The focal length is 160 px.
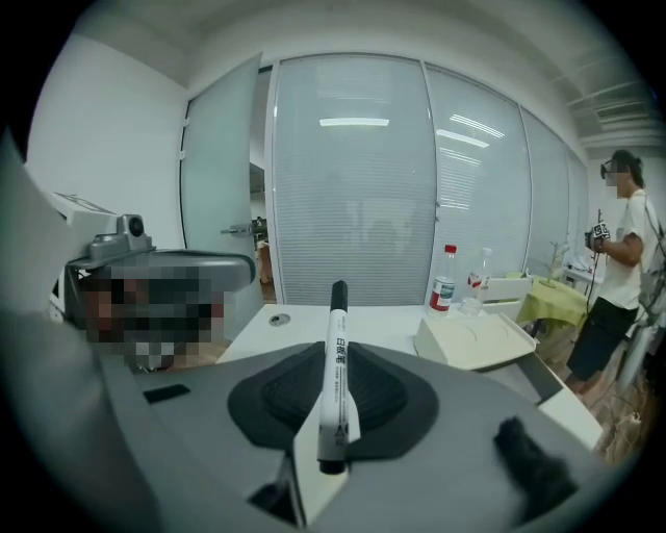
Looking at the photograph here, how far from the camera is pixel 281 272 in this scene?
1.138 meters

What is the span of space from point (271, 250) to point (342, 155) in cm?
80.4

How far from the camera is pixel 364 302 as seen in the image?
115.8cm

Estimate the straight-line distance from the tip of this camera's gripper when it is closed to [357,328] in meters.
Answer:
0.350

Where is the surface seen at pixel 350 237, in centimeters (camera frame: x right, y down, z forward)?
(10.6, -19.4, 103.1)

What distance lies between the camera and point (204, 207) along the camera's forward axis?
934 millimetres

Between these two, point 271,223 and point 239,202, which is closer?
point 239,202

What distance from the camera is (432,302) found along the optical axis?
444 millimetres

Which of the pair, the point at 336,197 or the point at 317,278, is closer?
the point at 336,197

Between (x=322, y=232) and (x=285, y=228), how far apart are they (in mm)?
257

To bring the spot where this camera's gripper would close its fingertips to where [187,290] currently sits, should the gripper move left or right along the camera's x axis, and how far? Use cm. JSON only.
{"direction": "left", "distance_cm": 8.7}

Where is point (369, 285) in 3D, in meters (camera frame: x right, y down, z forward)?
(0.259, 0.136, 1.117)

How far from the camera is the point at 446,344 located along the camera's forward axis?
23.7cm

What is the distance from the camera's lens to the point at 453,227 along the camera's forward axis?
0.936 m

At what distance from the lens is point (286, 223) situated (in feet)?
3.388

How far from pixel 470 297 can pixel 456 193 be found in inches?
33.91

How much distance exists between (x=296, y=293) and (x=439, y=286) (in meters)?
0.989

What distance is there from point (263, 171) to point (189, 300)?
1155mm

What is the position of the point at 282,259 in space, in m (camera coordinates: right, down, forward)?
(-0.376, -0.053, 1.111)

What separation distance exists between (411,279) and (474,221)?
65.2 cm

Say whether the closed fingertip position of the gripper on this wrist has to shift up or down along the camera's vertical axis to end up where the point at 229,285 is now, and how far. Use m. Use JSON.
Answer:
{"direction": "up", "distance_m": 0.040}

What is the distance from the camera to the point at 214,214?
933 millimetres

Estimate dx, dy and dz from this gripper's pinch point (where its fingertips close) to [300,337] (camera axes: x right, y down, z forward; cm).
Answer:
(-8.4, 13.6, 28.7)

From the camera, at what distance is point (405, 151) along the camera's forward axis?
0.835 metres

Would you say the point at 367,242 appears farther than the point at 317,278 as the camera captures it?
No
